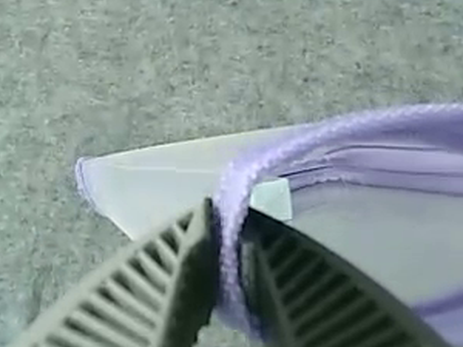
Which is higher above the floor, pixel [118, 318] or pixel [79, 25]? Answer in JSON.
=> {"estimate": "pixel [118, 318]"}
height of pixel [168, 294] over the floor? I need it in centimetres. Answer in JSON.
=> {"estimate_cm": 20.6}
